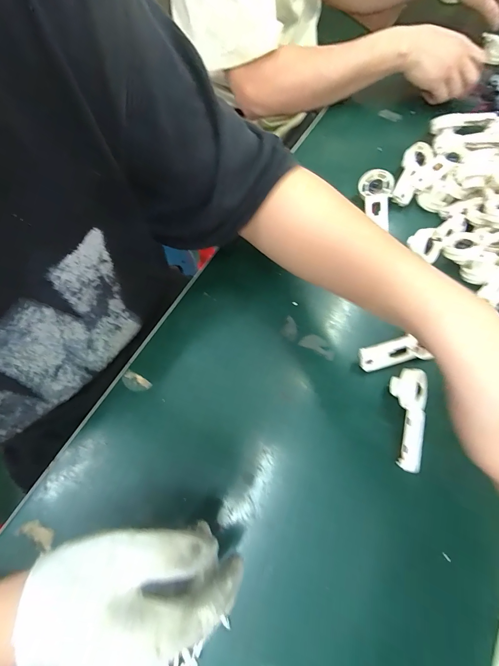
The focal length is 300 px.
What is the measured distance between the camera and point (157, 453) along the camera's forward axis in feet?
0.957

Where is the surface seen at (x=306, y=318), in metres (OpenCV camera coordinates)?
(0.064, -0.016, 0.346)

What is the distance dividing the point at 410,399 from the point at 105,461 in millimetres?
295

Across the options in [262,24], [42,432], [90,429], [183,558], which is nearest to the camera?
[183,558]

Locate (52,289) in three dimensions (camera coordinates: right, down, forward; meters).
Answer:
(-0.174, -0.038, 0.269)

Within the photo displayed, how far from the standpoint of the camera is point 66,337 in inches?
12.39

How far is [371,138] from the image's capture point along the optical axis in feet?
1.641

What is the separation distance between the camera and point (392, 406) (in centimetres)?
31.0

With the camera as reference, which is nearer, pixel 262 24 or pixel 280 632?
pixel 280 632

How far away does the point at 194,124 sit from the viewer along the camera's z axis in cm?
21.6

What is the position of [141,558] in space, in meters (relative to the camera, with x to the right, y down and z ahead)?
(-0.066, 0.137, 0.185)

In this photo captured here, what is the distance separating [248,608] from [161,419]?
0.172 m

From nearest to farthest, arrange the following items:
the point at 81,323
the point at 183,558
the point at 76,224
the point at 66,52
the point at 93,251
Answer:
the point at 66,52 → the point at 183,558 → the point at 76,224 → the point at 93,251 → the point at 81,323

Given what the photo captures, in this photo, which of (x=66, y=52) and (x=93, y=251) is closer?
(x=66, y=52)

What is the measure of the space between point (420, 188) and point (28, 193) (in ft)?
1.396

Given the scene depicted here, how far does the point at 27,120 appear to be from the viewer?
16.4 centimetres

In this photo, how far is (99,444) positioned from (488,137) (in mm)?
593

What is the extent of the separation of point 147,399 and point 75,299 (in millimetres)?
121

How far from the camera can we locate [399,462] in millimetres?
270

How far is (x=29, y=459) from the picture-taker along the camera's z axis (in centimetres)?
38.1

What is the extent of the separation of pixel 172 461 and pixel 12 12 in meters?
0.306

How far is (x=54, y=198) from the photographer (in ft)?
0.685

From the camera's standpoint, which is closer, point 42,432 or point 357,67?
point 42,432
